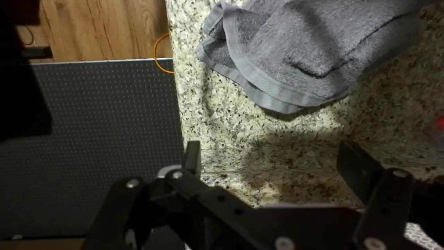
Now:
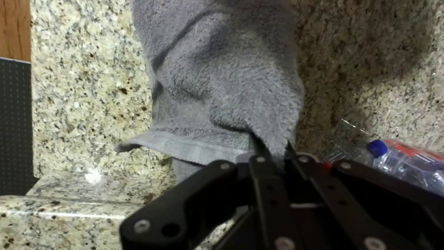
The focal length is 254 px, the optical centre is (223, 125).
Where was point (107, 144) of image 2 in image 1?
[241, 121]
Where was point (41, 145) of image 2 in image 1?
[189, 131]
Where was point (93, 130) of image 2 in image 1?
[229, 110]
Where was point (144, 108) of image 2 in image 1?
hidden
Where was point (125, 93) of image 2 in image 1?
hidden
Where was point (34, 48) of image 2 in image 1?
[175, 49]
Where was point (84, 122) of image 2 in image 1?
[221, 105]
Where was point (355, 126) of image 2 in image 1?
out of view
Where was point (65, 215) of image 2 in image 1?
[235, 184]
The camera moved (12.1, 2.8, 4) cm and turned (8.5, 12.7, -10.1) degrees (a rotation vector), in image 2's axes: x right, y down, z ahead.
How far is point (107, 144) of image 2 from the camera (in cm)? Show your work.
In image 1: (241, 121)
Lens distortion: small
Without the rotation = (241, 121) rotated by (-8.5, -12.7, 10.1) degrees = (182, 157)
Parallax in x = 182 - 107 = 75 px
Pixels from centre = 182 - 223 = -41 px
Depth = (focal length * move right - pixels from centre * move ahead) / parallax = (254 * 12.1 - (-41) * 4) / 75 = (3073.4 - (-164)) / 75 = 3237.4 / 75 = 43.2 cm
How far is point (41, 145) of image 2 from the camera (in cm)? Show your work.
In image 1: (189, 131)
Lens distortion: small
Without the rotation = (189, 131) rotated by (-8.5, -12.7, 10.1) degrees = (124, 159)
Parallax in x = 124 - 41 = 83 px
Pixels from centre = 124 - 223 = -99 px
Depth = (focal length * move right - pixels from centre * move ahead) / parallax = (254 * 12.1 - (-99) * 4) / 83 = (3073.4 - (-396)) / 83 = 3469.4 / 83 = 41.8 cm
